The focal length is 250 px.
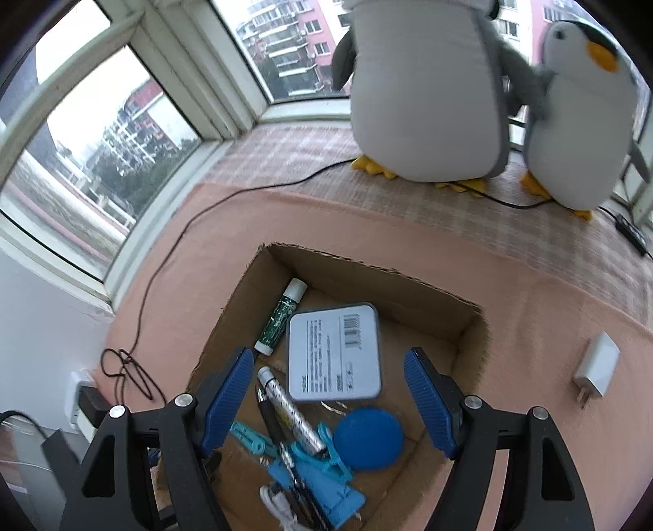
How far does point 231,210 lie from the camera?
32.3 centimetres

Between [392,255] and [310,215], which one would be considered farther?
[310,215]

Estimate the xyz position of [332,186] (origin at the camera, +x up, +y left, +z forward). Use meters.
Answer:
(0.117, -0.006, 0.287)

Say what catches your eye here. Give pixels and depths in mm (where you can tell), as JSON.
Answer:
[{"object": "green-white tube", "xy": [282, 316], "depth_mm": 208}, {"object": "white charger plug", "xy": [596, 369]}, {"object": "cardboard box", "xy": [461, 322], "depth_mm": 146}, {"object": "patterned tube", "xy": [292, 413], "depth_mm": 170}, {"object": "blue round case", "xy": [369, 439], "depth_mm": 147}, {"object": "grey tin", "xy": [333, 353], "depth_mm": 170}]

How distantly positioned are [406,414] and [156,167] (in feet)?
1.801

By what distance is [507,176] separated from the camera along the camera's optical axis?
0.221 metres

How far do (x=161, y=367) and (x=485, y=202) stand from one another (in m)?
0.423

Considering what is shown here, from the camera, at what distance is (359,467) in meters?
0.143

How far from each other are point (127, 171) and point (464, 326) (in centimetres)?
54.7

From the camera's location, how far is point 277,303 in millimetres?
220

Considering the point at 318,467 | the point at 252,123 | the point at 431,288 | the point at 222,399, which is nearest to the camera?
the point at 222,399

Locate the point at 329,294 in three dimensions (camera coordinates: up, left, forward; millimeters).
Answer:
(-9, -2, 217)

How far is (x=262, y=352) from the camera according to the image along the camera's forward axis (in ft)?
0.705

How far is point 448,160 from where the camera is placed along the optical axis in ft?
0.657

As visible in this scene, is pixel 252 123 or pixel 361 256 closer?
pixel 361 256

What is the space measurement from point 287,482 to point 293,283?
0.172 meters

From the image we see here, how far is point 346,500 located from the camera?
139 mm

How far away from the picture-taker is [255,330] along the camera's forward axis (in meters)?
0.207
